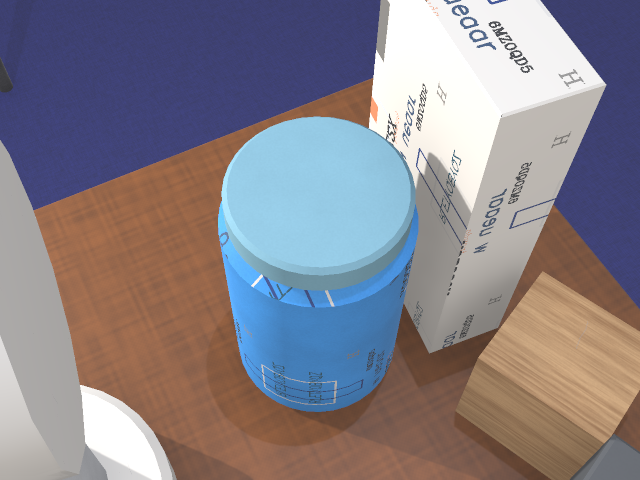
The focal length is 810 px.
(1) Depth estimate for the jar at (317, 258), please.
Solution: 0.278 m
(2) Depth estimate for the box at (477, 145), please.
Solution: 0.274 m
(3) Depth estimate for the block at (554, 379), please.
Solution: 0.330 m
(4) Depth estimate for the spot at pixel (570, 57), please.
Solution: 0.265 m
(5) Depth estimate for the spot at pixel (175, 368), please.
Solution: 0.398 m
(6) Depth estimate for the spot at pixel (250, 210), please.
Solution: 0.288 m
